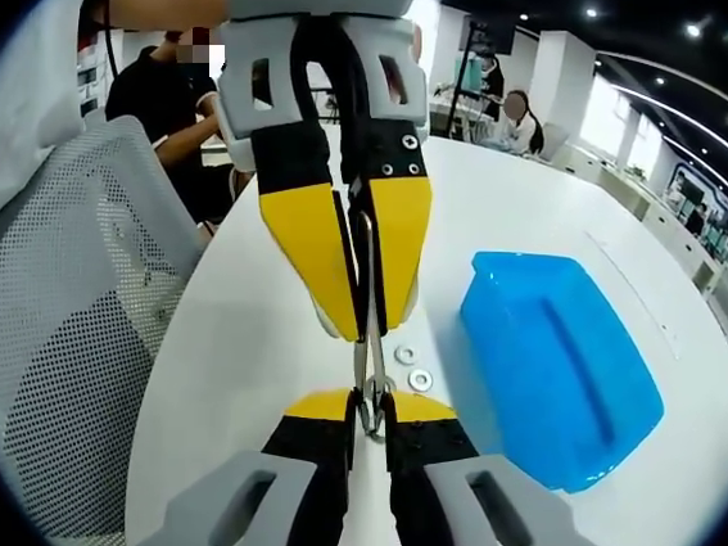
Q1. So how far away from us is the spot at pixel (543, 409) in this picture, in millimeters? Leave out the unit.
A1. 100

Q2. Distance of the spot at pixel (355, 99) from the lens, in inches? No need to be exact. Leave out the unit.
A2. 3

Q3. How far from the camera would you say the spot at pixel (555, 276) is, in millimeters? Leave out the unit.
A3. 200

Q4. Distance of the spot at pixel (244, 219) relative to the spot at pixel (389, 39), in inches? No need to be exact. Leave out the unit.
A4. 10

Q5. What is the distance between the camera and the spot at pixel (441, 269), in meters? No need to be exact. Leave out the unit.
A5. 0.25

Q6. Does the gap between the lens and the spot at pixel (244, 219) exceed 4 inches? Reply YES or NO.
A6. YES

